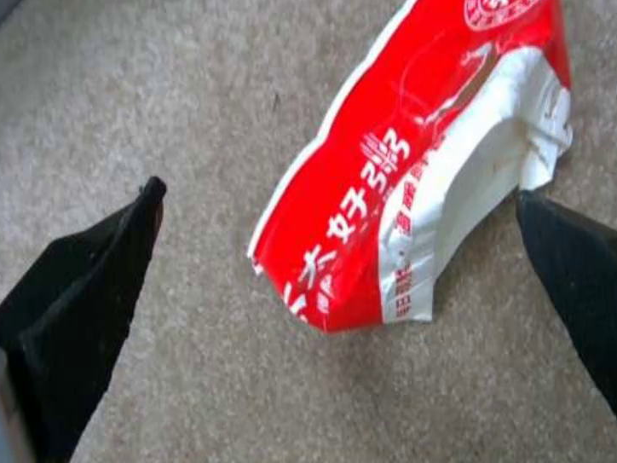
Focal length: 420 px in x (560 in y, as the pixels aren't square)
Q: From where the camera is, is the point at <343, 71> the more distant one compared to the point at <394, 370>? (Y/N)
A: Y.
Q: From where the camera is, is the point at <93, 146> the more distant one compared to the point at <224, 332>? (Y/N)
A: Y.
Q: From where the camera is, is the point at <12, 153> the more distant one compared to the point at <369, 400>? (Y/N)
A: Y.
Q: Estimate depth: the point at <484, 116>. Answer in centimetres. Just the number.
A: 13.5
